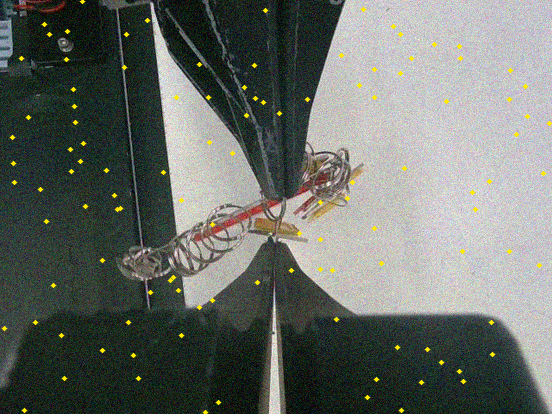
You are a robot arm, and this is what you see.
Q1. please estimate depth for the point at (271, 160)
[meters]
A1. Approximately 0.125m.

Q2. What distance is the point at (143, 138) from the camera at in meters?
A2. 0.336m, roughly.

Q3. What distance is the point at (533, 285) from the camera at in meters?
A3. 0.365m, roughly.

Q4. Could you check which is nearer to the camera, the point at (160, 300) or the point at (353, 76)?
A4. Looks like the point at (160, 300).

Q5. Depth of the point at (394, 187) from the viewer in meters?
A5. Estimated at 0.359m.

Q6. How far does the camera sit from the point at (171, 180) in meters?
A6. Around 0.333m.

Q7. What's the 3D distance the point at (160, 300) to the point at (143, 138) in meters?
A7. It's about 0.160m.

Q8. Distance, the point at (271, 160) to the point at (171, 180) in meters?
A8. Roughly 0.232m.

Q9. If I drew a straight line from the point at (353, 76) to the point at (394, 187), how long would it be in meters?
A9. 0.131m or so.

